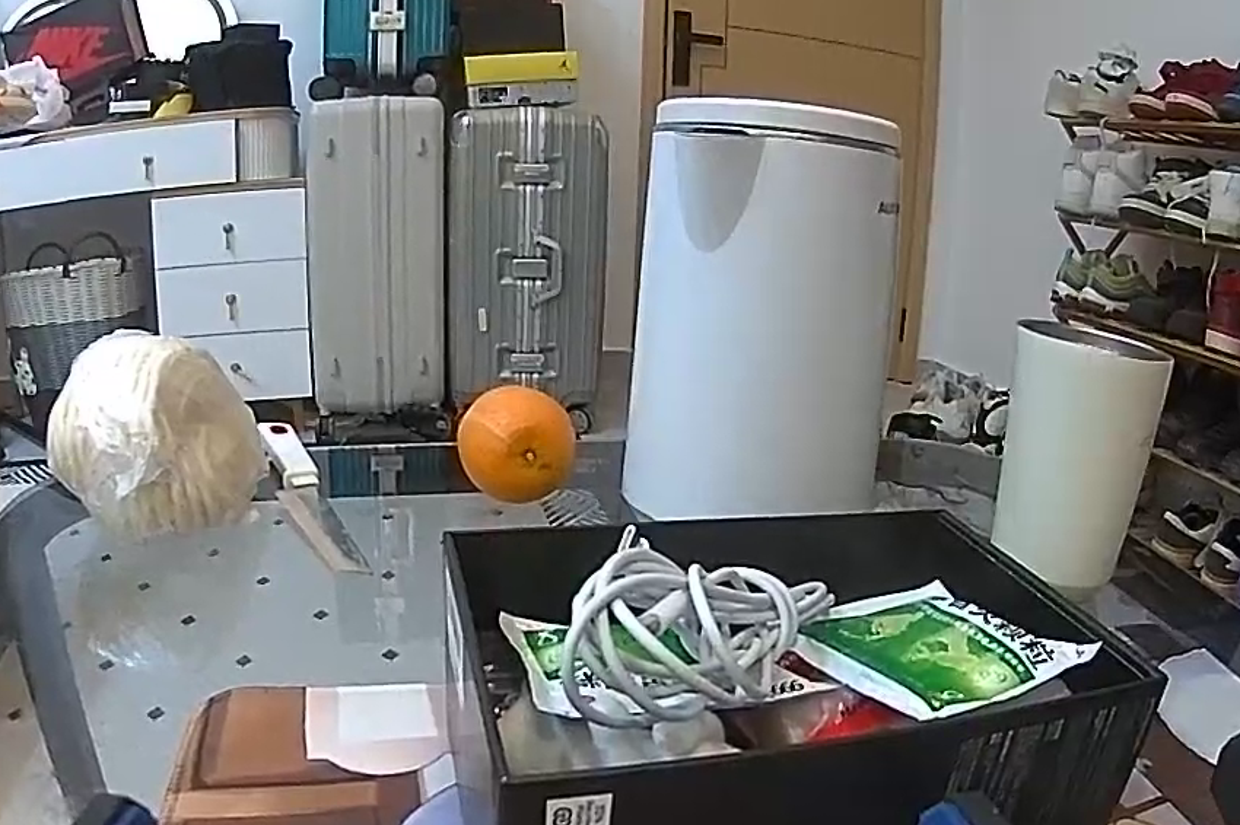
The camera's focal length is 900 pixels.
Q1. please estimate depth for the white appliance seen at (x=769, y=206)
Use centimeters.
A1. 39.3 cm, roughly.

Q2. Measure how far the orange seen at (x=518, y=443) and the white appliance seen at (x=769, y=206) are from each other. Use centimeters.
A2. They're about 17.5 cm apart.

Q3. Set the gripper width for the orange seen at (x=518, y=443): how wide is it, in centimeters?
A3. Best guess: 6.4 cm.

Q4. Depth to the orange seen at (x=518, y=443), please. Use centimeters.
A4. It's about 46.1 cm away.

